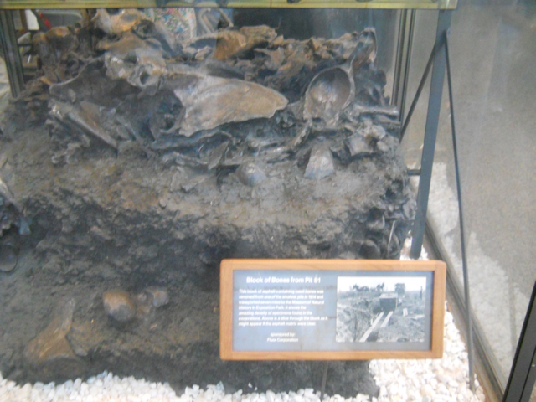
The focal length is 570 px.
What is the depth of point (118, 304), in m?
1.631
